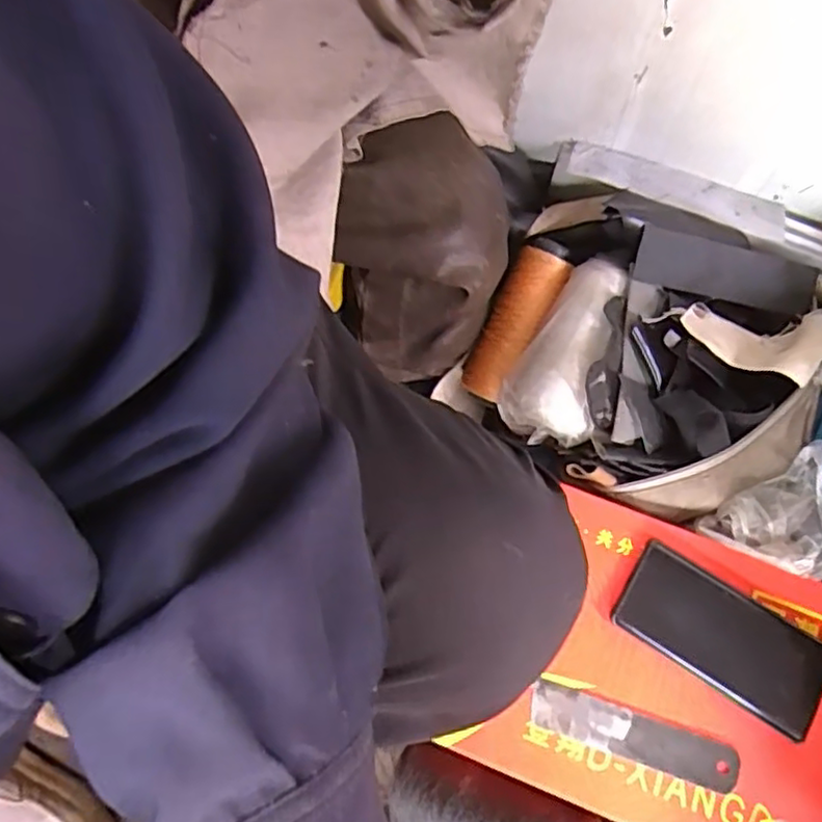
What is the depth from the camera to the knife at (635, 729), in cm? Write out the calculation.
Edge pixels: (531, 698), (738, 774)
Actual size across the line of sight ≈ 17.0 cm
Size in the image = √((738 − 531)² + (774 − 698)²) = 221 px
Focal length ≈ 680 px
Depth = focal length × actual size / size in the image = 680 × 17.0 / 221 = 52.3 cm
